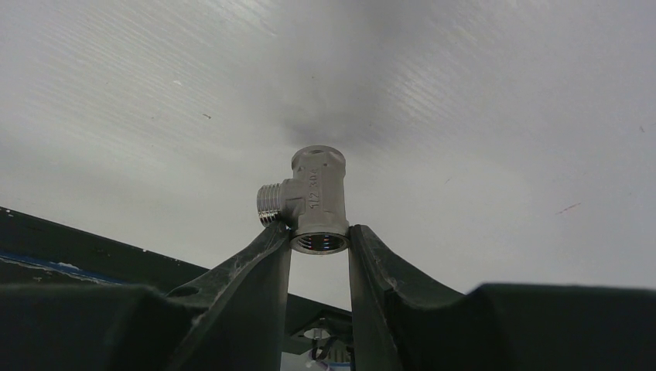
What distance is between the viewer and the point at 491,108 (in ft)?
0.555

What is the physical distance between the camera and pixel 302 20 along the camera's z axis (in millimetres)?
137

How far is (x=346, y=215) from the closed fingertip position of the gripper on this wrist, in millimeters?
83

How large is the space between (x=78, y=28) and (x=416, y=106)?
15.5 centimetres

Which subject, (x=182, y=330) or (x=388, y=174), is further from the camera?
(x=388, y=174)

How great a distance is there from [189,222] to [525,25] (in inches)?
8.83

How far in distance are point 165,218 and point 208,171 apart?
61 millimetres

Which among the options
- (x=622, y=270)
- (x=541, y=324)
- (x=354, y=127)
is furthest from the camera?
(x=622, y=270)

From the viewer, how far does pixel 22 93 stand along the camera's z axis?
15.9cm

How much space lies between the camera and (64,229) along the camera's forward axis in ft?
0.777

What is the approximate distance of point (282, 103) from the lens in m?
0.166

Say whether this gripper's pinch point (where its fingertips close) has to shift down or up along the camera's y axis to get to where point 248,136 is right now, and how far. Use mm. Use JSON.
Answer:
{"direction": "up", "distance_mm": 44}

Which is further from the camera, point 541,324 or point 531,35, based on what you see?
point 531,35

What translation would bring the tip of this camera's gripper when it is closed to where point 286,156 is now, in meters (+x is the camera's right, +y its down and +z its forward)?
(-0.020, -0.034, 0.042)

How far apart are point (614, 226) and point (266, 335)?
282mm

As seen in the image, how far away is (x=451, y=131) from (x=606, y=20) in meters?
0.077

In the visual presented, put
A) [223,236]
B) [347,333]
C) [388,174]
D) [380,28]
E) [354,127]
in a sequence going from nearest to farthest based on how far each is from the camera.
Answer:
[380,28]
[354,127]
[388,174]
[223,236]
[347,333]

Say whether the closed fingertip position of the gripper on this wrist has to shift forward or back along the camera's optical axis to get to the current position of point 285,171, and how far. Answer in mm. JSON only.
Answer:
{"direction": "forward", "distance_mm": 50}

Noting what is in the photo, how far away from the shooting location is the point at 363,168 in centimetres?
19.8

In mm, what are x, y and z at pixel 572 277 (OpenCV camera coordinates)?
(224, 85, 299)

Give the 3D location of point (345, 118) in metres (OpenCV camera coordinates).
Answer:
(0.010, -0.034, 0.173)

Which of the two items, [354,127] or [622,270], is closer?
[354,127]

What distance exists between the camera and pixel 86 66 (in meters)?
0.150

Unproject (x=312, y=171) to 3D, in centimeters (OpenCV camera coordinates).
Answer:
(-0.5, -0.6, 14.6)

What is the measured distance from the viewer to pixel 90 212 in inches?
8.81

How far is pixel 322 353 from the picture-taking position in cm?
38.9

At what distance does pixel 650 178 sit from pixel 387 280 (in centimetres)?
23.4
